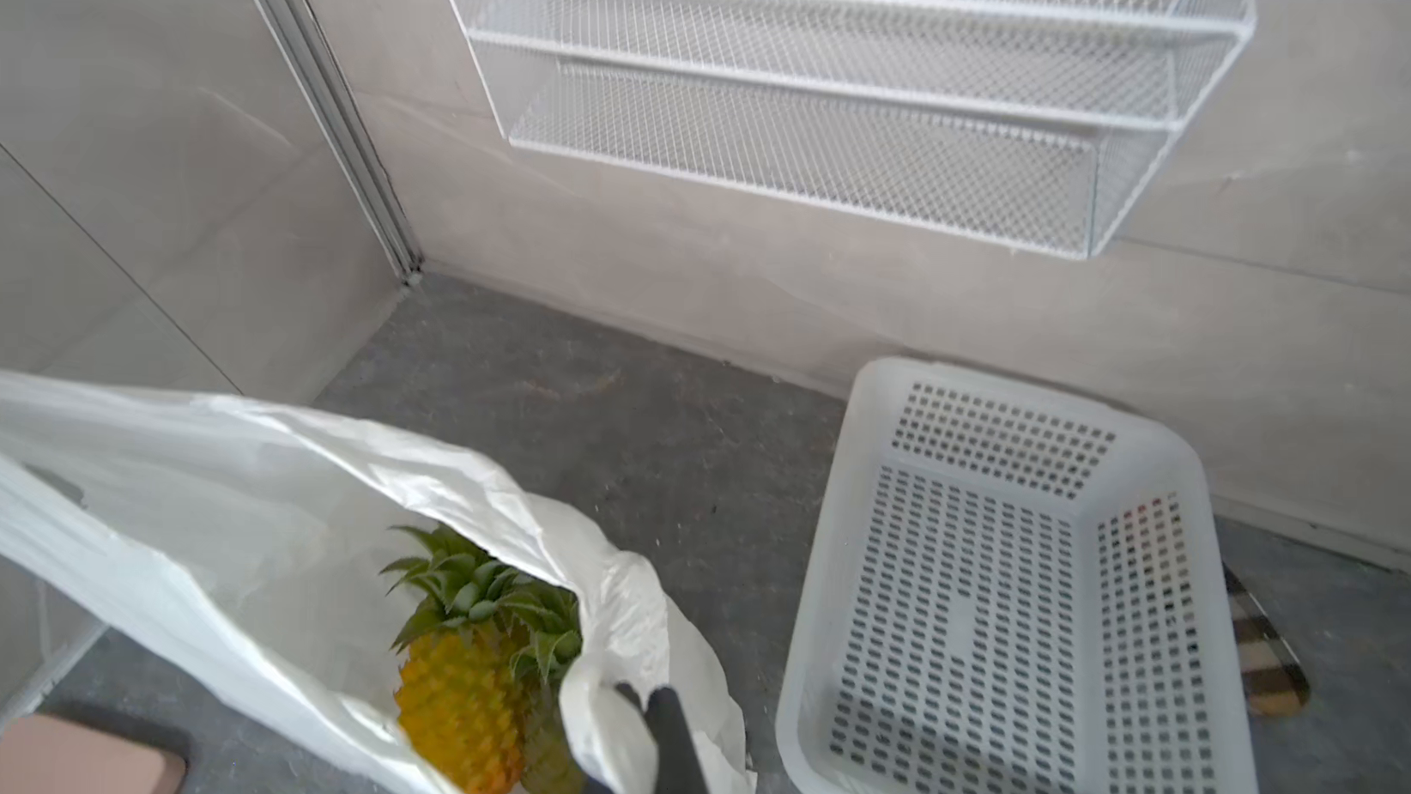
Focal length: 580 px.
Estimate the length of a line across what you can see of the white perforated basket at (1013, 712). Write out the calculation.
Physical size ≈ 28.7 cm
Edges: (796, 627), (1231, 627)
Size in pixels = 1231 - 796 = 435 px
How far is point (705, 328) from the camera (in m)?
0.71
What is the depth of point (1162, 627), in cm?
41.9
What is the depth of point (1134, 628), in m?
0.44
